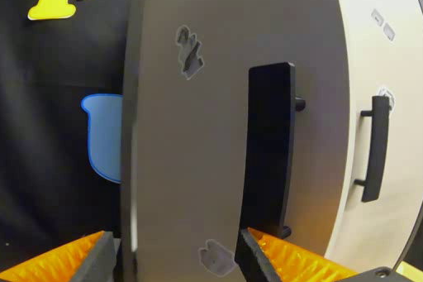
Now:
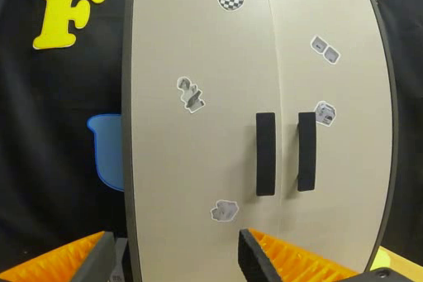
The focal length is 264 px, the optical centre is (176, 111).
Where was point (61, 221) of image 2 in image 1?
[47, 213]
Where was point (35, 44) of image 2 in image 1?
[31, 14]
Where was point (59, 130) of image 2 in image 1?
[49, 110]
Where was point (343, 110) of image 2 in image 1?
[395, 95]
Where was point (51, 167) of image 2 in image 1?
[39, 152]
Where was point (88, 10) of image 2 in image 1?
out of view
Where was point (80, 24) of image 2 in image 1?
out of view
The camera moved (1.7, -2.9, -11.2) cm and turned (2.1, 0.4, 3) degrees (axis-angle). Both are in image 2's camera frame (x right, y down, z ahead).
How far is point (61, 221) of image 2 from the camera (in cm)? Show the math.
Match in image 1: (47, 213)
Lens distortion: too large to triangulate
Depth by eye ≈ 78.5 cm
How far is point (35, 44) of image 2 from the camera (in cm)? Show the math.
Match in image 1: (31, 14)
Lens distortion: too large to triangulate
Depth by eye ≈ 86.8 cm
